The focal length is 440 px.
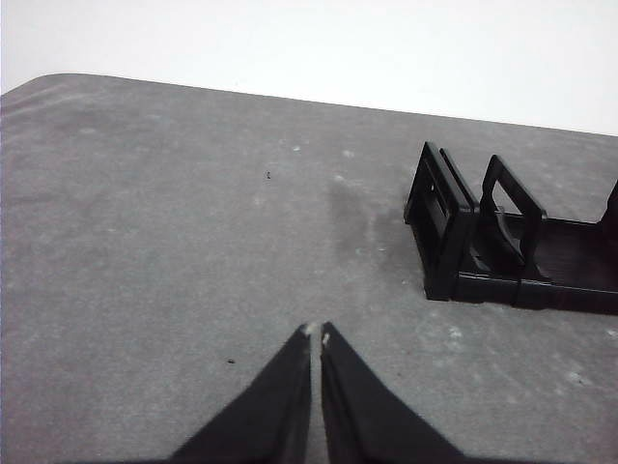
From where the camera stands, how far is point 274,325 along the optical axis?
0.285 meters

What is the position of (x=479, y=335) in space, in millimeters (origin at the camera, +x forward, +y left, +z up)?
(302, -112, -71)

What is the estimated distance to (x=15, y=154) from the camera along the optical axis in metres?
0.439

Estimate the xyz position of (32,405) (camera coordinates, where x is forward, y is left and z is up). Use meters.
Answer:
(0.219, 0.142, -0.086)

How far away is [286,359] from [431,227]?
11.03 inches

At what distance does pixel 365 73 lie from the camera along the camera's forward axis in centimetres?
69.7

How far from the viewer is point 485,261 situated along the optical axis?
1.206 feet

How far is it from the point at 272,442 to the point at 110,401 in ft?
0.629

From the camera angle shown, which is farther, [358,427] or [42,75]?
[42,75]

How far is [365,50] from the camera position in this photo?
67.8cm

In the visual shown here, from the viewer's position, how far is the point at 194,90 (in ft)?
2.262

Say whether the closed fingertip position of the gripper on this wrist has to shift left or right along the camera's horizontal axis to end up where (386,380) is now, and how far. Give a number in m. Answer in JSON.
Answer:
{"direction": "right", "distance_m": 0.041}

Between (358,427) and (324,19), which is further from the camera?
(324,19)

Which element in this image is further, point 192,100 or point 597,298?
point 192,100

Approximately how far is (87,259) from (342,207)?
0.225 meters

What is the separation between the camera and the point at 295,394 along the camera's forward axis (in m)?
0.087

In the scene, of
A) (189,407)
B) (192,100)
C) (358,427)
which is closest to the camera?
(358,427)

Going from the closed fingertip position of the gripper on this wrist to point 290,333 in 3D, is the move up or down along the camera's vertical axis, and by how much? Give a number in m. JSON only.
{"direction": "down", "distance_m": 0.035}

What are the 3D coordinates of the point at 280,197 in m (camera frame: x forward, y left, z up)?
(0.430, 0.035, 0.034)

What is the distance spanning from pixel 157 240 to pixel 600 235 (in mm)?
403

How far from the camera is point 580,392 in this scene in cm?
27.1

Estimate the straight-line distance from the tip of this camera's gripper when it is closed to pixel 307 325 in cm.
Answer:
16.3

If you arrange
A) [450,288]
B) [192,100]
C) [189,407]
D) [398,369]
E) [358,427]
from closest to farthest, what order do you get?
[358,427], [189,407], [398,369], [450,288], [192,100]

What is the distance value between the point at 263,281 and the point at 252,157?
0.223 meters

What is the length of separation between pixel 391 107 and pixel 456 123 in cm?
10.7

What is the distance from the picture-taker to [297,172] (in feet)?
1.584

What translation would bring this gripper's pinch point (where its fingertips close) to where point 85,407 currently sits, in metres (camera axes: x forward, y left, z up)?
(0.099, 0.117, -0.058)
